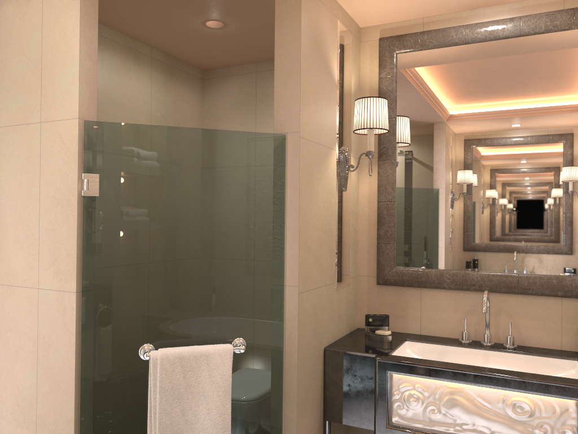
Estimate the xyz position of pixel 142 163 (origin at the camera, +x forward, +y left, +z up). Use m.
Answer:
(5.22, 1.53, 0.56)

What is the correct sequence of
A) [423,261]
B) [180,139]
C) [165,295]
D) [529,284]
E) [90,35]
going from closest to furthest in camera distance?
[90,35] → [529,284] → [423,261] → [165,295] → [180,139]

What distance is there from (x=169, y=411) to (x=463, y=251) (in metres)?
1.55

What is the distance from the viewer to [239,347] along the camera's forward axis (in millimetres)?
1940

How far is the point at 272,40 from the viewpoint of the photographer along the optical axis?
9.71 ft

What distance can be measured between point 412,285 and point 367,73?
116 cm

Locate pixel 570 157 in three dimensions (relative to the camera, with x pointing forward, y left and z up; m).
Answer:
(2.28, -1.28, 0.27)

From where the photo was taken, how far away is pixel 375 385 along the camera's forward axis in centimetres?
214

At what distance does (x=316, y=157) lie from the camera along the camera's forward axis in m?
2.21

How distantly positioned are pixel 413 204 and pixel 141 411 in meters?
3.36

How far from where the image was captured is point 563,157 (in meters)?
2.29

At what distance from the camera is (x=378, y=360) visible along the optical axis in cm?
213

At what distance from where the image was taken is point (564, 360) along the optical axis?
85.8 inches

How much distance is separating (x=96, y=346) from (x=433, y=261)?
11.3 ft

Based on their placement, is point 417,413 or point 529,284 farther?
point 529,284

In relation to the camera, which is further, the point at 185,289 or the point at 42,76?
the point at 185,289

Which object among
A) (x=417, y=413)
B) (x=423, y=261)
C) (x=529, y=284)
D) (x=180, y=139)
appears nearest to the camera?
(x=417, y=413)

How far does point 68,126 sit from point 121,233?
10.9ft

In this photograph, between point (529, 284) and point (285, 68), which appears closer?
point (285, 68)

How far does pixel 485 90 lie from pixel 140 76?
194cm

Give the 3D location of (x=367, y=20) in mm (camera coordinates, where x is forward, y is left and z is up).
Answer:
(2644, -416, 1039)

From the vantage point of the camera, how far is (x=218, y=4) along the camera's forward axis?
247 centimetres

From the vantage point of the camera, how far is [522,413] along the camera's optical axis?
6.25 feet
